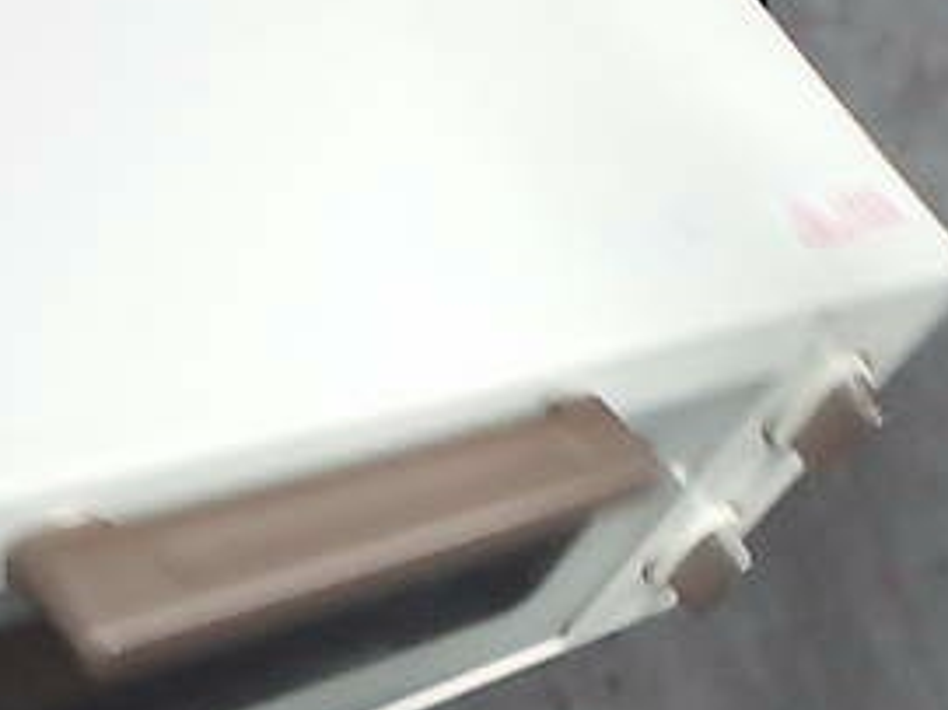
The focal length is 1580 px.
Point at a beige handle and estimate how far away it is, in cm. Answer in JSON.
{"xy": [141, 596], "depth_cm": 26.0}
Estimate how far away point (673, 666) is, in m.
0.575
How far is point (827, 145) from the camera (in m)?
0.436
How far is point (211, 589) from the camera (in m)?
0.268
